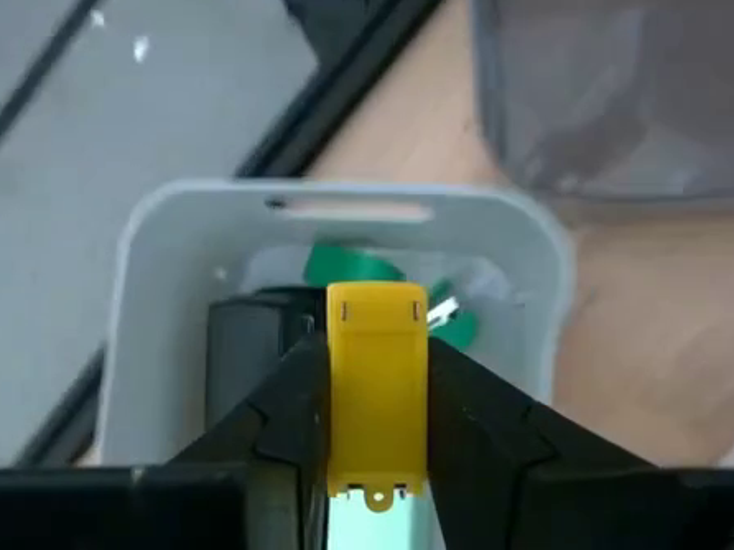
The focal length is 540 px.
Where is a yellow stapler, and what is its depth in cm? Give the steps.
Location: (376, 368)
Opposite edges: (376, 282), (376, 511)
Apparent size = 511 - 282 = 229 px
Physical size ~ 3.9 cm
Depth = focal length * physical size / apparent size = 540 * 3.9 / 229 = 9.2 cm
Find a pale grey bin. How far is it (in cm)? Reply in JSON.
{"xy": [158, 270], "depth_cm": 19.3}
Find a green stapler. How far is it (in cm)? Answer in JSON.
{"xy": [348, 265], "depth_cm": 22.0}
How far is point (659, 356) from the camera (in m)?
0.201
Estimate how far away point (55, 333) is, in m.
1.270
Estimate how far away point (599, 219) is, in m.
0.213
